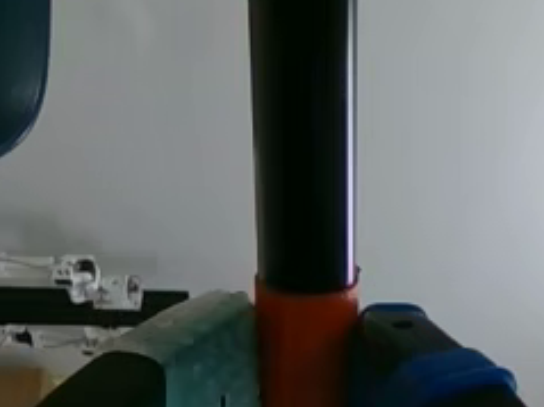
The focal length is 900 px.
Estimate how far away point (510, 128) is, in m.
1.669
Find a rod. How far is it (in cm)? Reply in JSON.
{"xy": [303, 39], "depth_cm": 10.4}
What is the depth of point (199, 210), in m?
1.806
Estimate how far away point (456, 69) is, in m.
1.550
